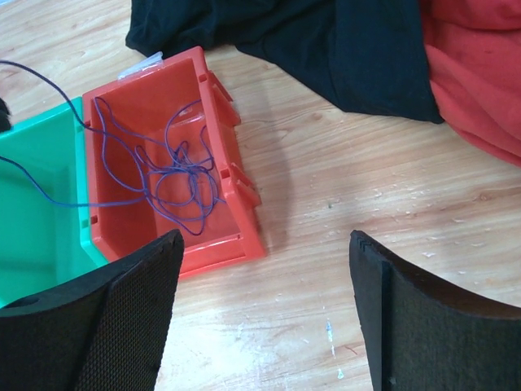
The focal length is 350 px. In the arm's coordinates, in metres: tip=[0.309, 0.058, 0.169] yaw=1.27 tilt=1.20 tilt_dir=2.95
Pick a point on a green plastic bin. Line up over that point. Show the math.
Green plastic bin: at (33, 250)
Where the gripper would land: (322, 274)
Error right in the image ≈ -0.282 m
Error up in the image ≈ 0.025 m
Image right, in the arm's axes = (cos(yaw), sin(yaw)) = (cos(1.27), sin(1.27)) = (0.296, 0.955)
Image up, in the arm's axes = (-sin(yaw), cos(yaw)) = (-0.955, 0.296)
Move = error right × image right + error up × image up = -0.282 × (0.296, 0.955) + 0.025 × (-0.955, 0.296) = (-0.107, -0.262) m
New position = tip + move = (0.309, 0.058) + (-0.107, -0.262) = (0.202, -0.204) m
Distance to move = √((-0.107)² + (-0.262)²) = 0.283 m
Lined up before the move (within 0.02 m)? 0.283 ≥ 0.02, so no
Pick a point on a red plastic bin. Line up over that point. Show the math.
Red plastic bin: at (151, 94)
Where the gripper would land: (322, 274)
Error right in the image ≈ -0.146 m
Error up in the image ≈ 0.160 m
Image right, in the arm's axes = (cos(yaw), sin(yaw)) = (cos(1.27), sin(1.27)) = (0.296, 0.955)
Image up, in the arm's axes = (-sin(yaw), cos(yaw)) = (-0.955, 0.296)
Move = error right × image right + error up × image up = -0.146 × (0.296, 0.955) + 0.160 × (-0.955, 0.296) = (-0.196, -0.092) m
New position = tip + move = (0.309, 0.058) + (-0.196, -0.092) = (0.113, -0.034) m
Distance to move = √((-0.196)² + (-0.092)²) = 0.217 m
Lined up before the move (within 0.02 m)? 0.217 ≥ 0.02, so no
